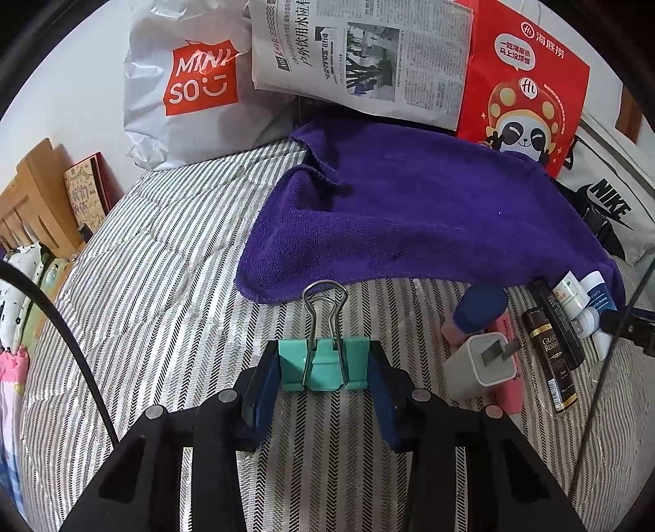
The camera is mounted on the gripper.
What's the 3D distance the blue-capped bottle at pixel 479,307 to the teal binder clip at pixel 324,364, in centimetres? 8.0
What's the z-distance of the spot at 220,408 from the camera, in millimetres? 68
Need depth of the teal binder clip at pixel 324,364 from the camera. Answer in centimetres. 11.2
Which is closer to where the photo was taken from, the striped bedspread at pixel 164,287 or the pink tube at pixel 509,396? pink tube
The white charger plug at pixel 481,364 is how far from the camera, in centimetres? 9.3
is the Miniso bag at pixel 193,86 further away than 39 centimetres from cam No.
